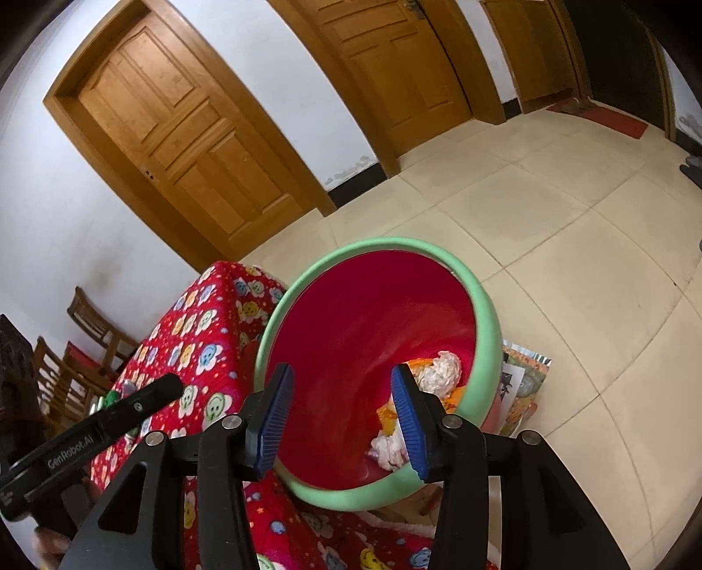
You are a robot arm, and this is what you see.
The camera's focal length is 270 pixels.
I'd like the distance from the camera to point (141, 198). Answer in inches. 47.7 in
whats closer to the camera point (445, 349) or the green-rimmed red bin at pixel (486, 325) The green-rimmed red bin at pixel (486, 325)
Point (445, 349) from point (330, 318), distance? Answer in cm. 17.9 cm
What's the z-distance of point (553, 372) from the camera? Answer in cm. 50.3 cm
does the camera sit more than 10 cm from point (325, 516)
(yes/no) Yes
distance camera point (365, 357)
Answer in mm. 387 mm
